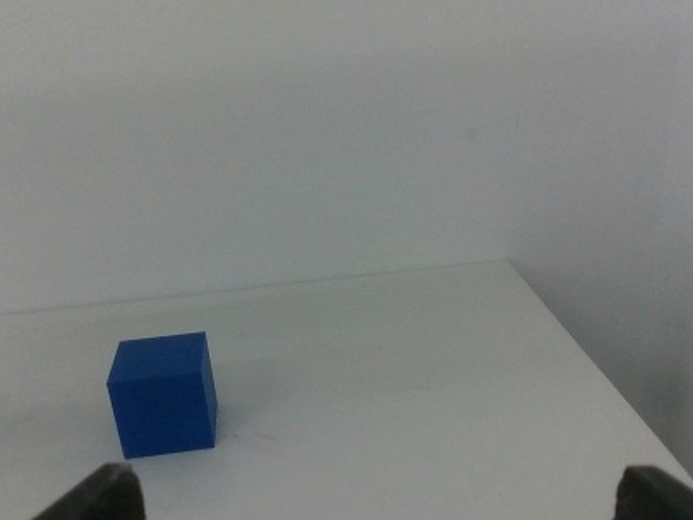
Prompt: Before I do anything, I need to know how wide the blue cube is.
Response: Roughly 5.5 cm.

